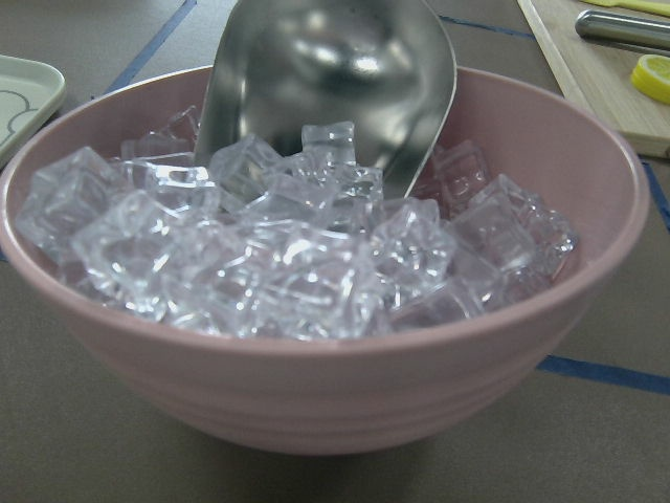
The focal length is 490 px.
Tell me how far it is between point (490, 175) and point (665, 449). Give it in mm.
146
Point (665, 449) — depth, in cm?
21.8
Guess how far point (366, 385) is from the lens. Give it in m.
0.101
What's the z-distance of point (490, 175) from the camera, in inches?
8.7
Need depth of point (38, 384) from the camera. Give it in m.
0.199
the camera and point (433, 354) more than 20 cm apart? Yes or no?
No
